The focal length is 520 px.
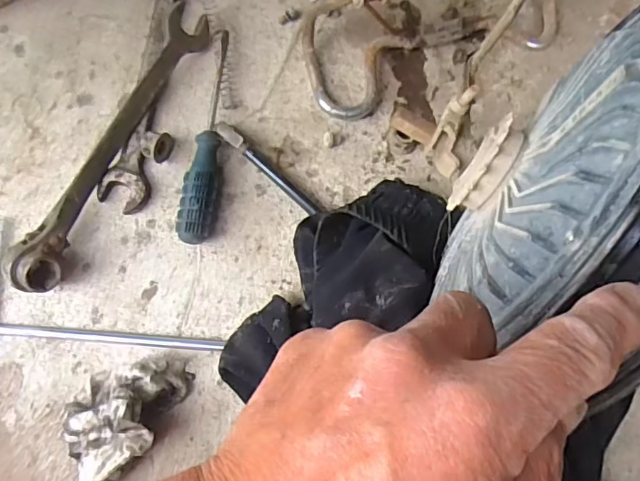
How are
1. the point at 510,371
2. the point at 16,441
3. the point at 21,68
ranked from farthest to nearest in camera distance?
the point at 21,68 > the point at 16,441 > the point at 510,371

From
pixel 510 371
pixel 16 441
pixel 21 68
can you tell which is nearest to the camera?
pixel 510 371

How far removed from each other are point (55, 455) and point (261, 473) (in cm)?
36.4

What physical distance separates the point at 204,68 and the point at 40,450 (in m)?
0.364

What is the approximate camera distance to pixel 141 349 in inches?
17.07

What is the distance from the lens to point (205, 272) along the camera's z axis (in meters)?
0.445

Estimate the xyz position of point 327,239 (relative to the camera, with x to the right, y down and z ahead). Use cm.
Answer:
(0.5, -0.1, 39.9)

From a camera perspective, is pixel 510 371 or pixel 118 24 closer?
pixel 510 371

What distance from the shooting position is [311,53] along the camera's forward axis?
19.02 inches

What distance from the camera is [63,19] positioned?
1.607 feet

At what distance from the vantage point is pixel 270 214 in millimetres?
457

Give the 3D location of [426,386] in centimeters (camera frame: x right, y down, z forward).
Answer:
(2.8, 3.9, 14.2)

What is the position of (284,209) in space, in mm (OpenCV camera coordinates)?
(-32, -27, 460)

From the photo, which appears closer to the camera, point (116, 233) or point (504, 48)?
point (116, 233)

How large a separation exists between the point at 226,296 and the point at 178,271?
0.154 ft

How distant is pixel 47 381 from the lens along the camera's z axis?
16.88 inches

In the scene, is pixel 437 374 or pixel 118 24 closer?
pixel 437 374

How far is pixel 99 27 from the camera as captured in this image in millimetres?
487

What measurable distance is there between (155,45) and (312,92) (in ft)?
0.493

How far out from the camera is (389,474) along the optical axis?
13.3 centimetres

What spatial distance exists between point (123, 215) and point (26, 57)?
19.0 cm

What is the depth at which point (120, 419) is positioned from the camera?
382 mm

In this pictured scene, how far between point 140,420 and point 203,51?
0.330 meters
